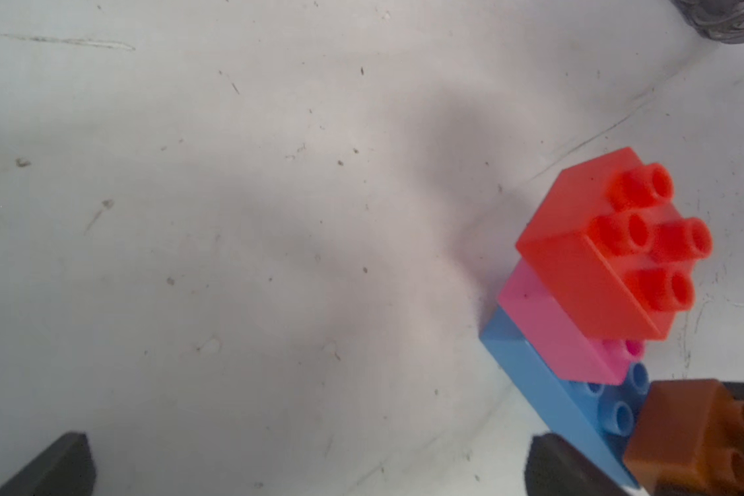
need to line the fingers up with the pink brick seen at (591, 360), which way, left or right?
right
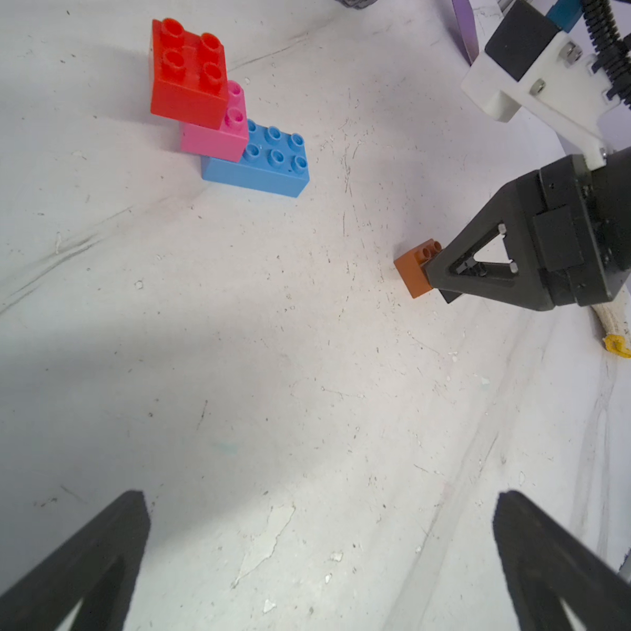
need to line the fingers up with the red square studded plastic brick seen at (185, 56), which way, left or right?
left
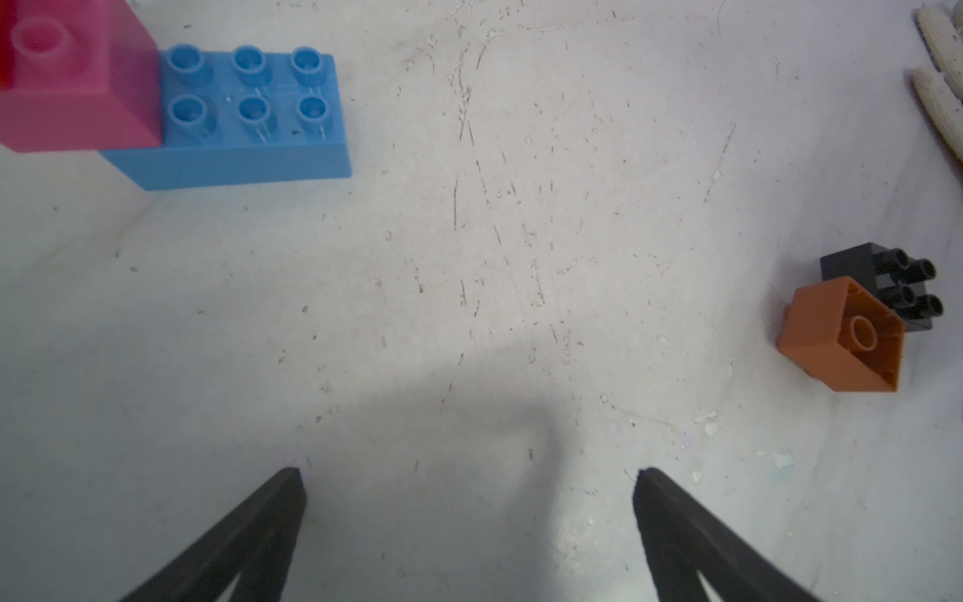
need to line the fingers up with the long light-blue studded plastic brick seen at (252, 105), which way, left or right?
left
